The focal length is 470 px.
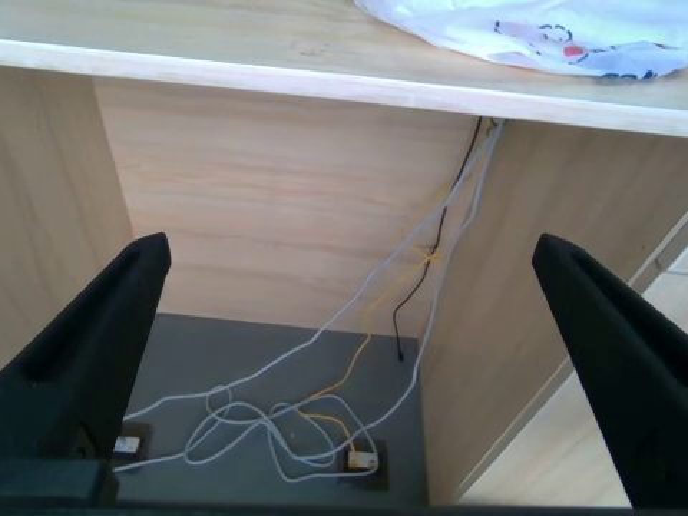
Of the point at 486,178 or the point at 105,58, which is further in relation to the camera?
the point at 486,178

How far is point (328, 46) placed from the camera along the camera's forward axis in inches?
14.34

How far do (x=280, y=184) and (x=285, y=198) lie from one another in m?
0.04

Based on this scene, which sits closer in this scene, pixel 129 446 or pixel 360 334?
pixel 129 446

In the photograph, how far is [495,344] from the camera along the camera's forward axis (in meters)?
0.81

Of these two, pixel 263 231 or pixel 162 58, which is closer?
pixel 162 58

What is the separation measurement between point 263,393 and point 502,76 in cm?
102.3

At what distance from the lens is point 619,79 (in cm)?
36.8

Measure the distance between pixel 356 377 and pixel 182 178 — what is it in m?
0.66

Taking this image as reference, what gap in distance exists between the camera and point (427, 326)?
4.052ft

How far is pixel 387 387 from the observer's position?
1.24 metres

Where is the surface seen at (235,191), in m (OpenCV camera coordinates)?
(-0.236, -0.144, 1.034)

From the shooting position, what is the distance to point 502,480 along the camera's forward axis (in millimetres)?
823

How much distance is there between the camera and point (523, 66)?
0.36 metres

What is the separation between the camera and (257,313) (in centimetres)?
132.4

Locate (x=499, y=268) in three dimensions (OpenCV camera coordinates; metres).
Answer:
(0.263, 0.019, 0.827)

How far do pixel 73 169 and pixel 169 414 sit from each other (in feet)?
2.04
